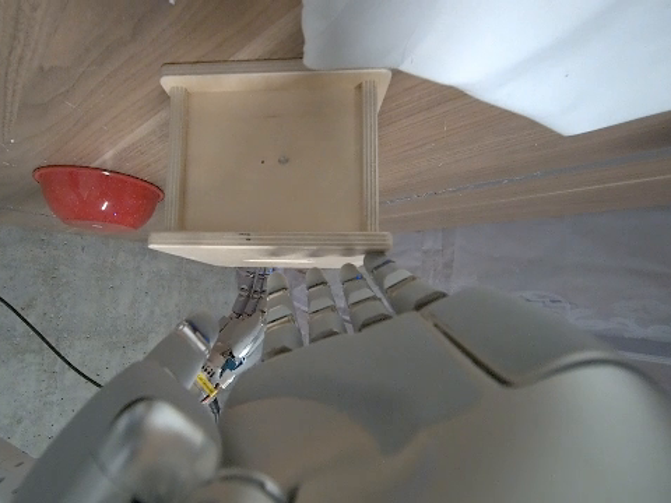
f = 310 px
(1) Would the spot at (224, 250) be farther from the viewpoint than the spot at (123, 201)?
Solution: No
(2) Would the spot at (151, 207) be farther from the viewpoint than the spot at (38, 132)?
Solution: Yes
(3) Let me know the depth of the spot at (77, 83). Tell me briefly.
Solution: About 0.200 metres.
(4) How far away does the spot at (276, 166) sit from the point where this was shot? Tell me briefly.
Solution: Roughly 0.202 metres.
(5) distance camera the spot at (140, 56)
Tell me briefly.
Solution: Looks like 0.182 metres.
